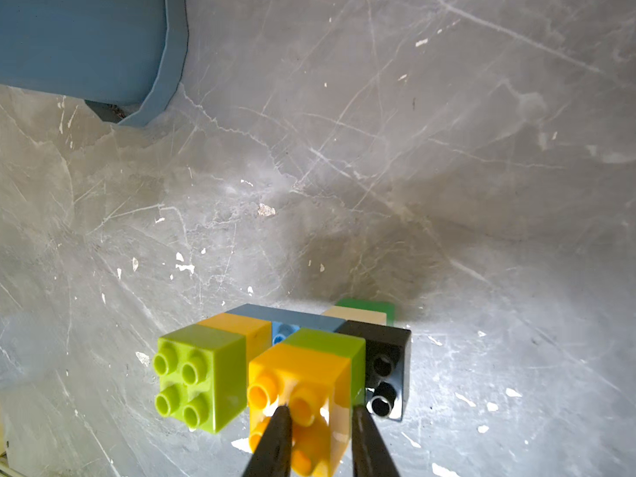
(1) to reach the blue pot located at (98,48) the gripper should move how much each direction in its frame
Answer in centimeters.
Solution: The hand-frame displacement from the fingertips to the blue pot is 14.4 centimeters to the left, 11.5 centimeters up and 15.9 centimeters forward.
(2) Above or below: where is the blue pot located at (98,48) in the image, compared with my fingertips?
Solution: The blue pot located at (98,48) appears above the fingertips in the image.
